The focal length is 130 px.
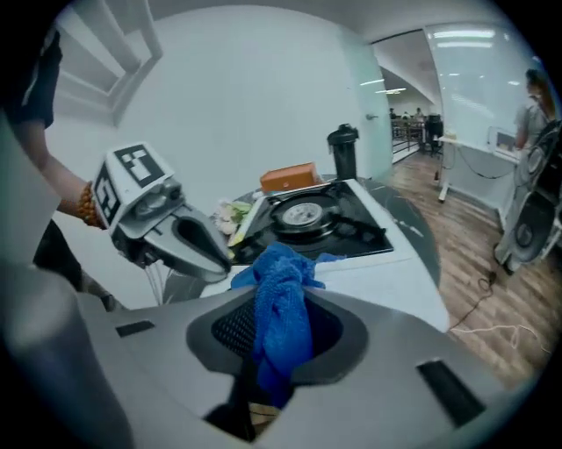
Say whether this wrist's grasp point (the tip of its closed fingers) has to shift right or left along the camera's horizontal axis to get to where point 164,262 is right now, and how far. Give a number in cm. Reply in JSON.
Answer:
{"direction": "left", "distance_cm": 11.7}

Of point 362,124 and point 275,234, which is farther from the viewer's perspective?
point 362,124

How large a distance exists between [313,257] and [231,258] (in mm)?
115

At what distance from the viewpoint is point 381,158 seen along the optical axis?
1778mm

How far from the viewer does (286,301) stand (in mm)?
76

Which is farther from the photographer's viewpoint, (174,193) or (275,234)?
(275,234)

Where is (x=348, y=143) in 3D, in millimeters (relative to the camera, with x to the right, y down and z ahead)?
(198, -234, 333)

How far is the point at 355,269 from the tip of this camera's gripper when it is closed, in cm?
8.0

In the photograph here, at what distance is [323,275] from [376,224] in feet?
0.33

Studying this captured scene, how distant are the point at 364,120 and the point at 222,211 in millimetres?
2172

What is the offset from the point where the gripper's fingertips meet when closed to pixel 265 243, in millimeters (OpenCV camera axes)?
(-16, -21, 87)

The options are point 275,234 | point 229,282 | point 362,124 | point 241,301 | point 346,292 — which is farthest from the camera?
point 362,124

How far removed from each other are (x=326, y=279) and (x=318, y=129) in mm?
1514

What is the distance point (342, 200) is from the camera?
0.721 feet

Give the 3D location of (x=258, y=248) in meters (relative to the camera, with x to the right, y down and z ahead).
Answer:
(-0.033, 0.038, 0.187)

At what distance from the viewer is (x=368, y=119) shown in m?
1.38

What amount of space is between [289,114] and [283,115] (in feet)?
0.22

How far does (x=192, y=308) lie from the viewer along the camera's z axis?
0.06 metres

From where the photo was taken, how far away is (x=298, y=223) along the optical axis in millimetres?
213

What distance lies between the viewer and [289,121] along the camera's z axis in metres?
1.02

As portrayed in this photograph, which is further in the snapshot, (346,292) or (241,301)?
(346,292)

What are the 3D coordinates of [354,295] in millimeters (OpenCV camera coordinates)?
(62, 63, 96)

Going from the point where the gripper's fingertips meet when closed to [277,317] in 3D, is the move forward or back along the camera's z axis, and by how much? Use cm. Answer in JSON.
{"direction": "back", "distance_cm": 3.4}

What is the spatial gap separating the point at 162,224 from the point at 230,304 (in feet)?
0.41

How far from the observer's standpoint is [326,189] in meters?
0.27

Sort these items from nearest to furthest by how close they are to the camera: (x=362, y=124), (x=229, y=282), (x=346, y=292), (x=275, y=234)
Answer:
(x=346, y=292) < (x=229, y=282) < (x=275, y=234) < (x=362, y=124)

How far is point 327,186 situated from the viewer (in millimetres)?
279
